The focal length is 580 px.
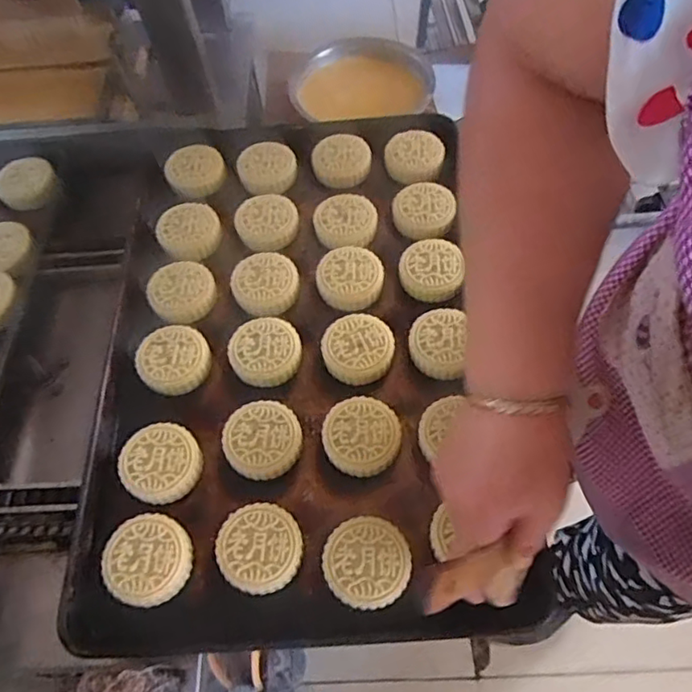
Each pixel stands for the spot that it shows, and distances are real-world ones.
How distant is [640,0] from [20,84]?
2.671 ft

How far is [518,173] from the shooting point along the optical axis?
344 mm

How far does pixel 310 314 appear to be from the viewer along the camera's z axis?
2.062ft

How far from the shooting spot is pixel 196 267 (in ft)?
2.12

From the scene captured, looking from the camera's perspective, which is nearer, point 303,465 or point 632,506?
point 303,465

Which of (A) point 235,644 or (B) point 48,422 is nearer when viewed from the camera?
(A) point 235,644

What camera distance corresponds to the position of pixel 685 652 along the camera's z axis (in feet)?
3.39

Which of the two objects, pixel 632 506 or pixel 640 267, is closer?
pixel 640 267

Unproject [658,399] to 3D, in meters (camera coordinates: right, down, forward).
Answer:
(0.257, 0.044, 0.478)

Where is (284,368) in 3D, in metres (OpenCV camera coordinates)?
(-0.061, 0.023, 0.577)

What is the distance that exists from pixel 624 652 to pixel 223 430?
92.7 centimetres

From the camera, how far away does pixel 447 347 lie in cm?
57.3

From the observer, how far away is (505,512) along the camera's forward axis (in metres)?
0.36

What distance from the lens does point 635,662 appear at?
104.2 centimetres

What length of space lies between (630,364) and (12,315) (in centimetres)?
64.8

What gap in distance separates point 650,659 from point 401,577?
84.3 centimetres

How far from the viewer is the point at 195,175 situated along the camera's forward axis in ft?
2.36

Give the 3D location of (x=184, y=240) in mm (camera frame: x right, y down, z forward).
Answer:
(-184, -120, 661)

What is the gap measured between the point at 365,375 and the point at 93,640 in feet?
1.05

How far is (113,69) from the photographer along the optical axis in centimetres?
78.5

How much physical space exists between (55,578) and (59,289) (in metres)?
0.33

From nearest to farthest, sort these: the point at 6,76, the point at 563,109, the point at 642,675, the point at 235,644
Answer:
1. the point at 563,109
2. the point at 235,644
3. the point at 6,76
4. the point at 642,675

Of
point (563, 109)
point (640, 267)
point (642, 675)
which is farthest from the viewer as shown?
point (642, 675)
